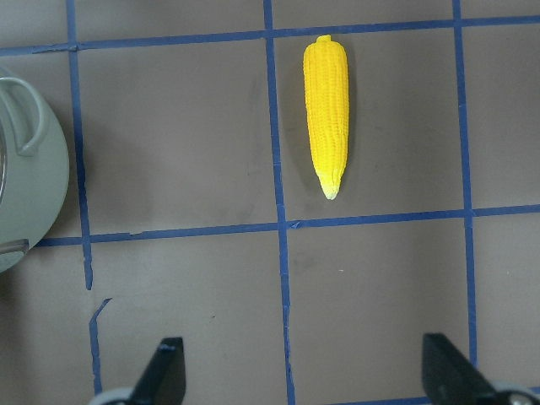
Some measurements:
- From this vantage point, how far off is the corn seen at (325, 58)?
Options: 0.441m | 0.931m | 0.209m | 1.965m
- 0.441m
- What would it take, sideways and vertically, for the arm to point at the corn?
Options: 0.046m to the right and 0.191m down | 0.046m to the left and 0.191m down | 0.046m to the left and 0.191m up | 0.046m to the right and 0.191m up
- 0.046m to the right and 0.191m up
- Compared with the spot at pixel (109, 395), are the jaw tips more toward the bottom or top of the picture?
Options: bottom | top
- top
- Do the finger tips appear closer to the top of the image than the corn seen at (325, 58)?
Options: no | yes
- no
